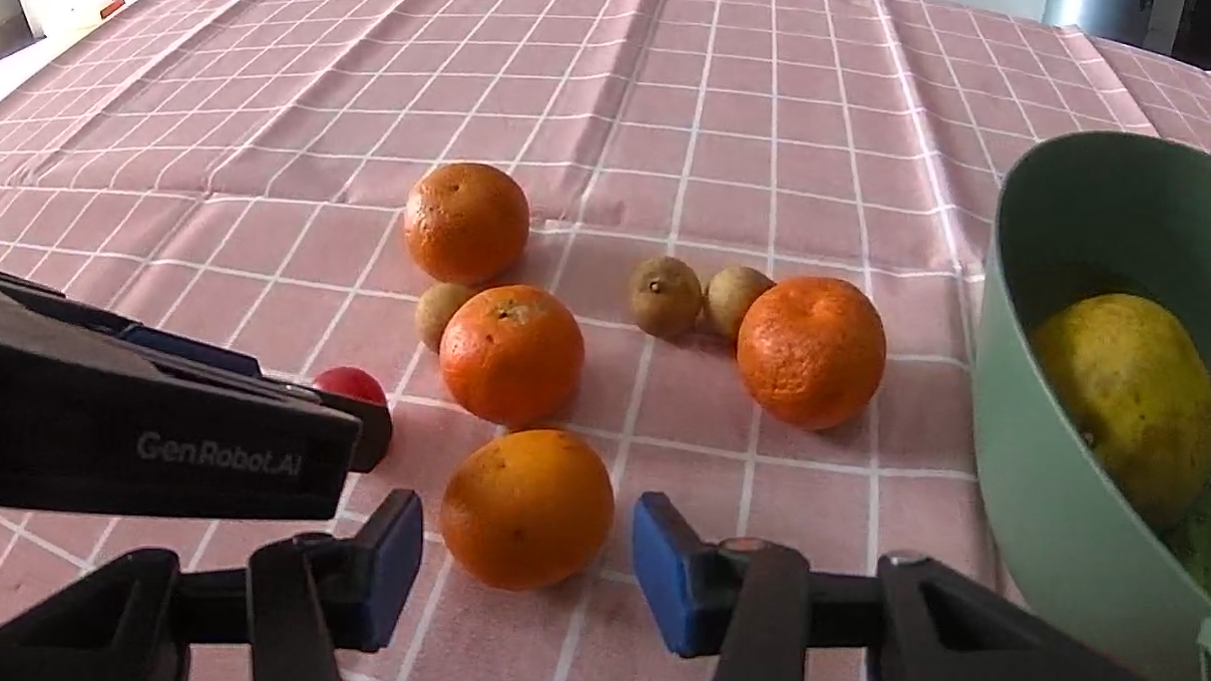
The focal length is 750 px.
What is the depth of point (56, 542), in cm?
20.9
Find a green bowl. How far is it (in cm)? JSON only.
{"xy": [1062, 506], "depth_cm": 12.1}
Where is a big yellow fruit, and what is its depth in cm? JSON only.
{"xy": [1123, 366], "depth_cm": 12.4}
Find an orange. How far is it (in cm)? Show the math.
Position in the image: (527, 512)
Edges: (448, 550), (606, 471)
Span in pixels = sqrt((606 - 448)^2 + (550 - 471)^2) = 177 px
True span: about 4.3 cm
Distance = focal length * true span / span in pixels = 750 * 4.3 / 177 = 18.2 cm
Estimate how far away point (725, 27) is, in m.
0.44
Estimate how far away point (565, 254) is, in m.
0.29
